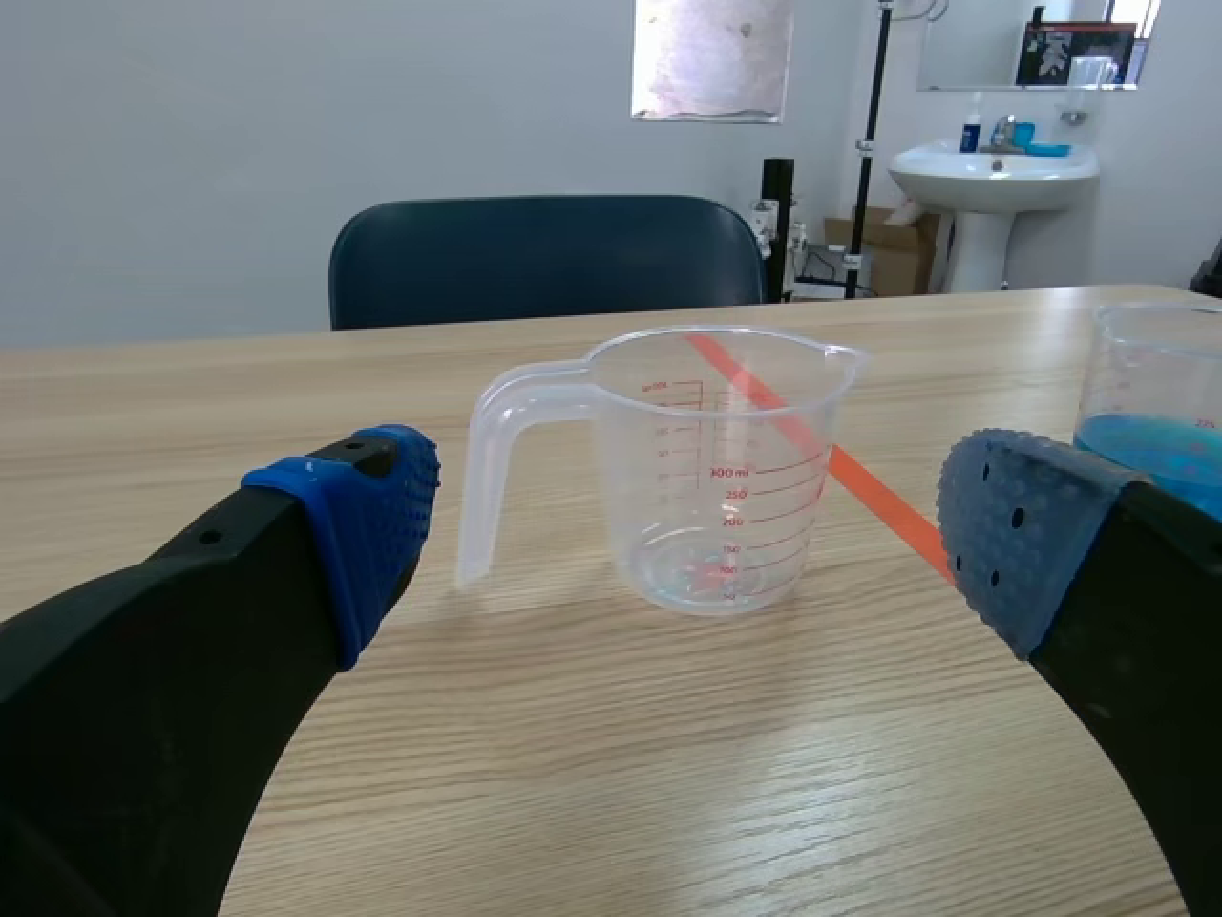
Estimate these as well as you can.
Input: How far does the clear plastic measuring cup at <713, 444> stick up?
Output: 8.9cm
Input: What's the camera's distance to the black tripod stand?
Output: 196.1cm
